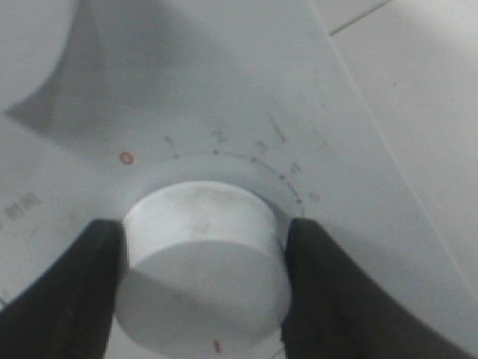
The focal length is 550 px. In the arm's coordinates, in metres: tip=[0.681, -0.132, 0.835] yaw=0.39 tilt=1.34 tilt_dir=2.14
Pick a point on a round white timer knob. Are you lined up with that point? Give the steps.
Round white timer knob: pixel (204, 287)
Going straight down, the gripper lands at: (199, 263)
Error right in the picture ≈ 0.005 m
Error up in the picture ≈ -0.013 m
Picture right, in the arm's axes = (cos(yaw), sin(yaw)) = (cos(0.39), sin(0.39)) = (0.925, 0.380)
Picture up, in the arm's axes = (-sin(yaw), cos(yaw)) = (-0.380, 0.925)
Move = error right × picture right + error up × picture up = 0.005 × (0.925, 0.380) + (-0.013) × (-0.380, 0.925) = (0.010, -0.010) m
Target = tip + move = (0.681, -0.132) + (0.010, -0.010) = (0.691, -0.142) m
Distance to move = √(0.010² + (-0.010)²) = 0.014 m
Lined up (within 0.02 m)? 0.014 < 0.02, so yes
